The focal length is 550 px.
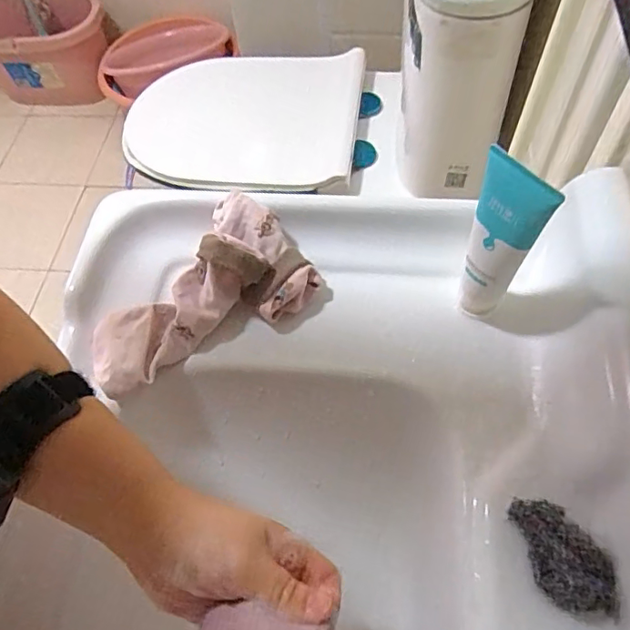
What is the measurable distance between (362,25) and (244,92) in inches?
18.60

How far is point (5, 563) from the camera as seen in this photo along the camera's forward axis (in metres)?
0.398

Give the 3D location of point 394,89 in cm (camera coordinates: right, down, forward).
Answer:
(16.8, -47.5, 116.1)

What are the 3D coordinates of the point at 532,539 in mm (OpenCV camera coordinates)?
(150, 155, 379)

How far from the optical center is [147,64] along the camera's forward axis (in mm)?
1564

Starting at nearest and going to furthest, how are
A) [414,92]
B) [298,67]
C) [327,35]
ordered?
[414,92] < [298,67] < [327,35]

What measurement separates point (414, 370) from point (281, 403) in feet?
0.407

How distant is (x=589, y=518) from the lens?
38.9 cm

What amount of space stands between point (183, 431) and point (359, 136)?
2.609ft

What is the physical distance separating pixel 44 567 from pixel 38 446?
16.8 cm

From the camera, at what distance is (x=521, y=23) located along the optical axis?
65.8cm

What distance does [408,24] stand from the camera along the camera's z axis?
741 millimetres

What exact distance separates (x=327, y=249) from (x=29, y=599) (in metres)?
0.364

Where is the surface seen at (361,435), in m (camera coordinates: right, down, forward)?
(0.043, 0.110, 0.501)

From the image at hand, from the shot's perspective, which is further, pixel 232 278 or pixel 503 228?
pixel 232 278

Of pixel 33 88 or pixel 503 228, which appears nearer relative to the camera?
pixel 503 228

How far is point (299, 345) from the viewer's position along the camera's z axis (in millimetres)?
498

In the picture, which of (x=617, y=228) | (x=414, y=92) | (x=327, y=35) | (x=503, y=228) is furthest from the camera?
(x=327, y=35)

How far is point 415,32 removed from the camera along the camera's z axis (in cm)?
73.0

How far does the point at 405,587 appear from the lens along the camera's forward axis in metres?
0.487

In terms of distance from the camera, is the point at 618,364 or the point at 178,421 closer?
the point at 618,364

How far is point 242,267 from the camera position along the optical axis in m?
0.470

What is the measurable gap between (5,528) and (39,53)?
166.2cm
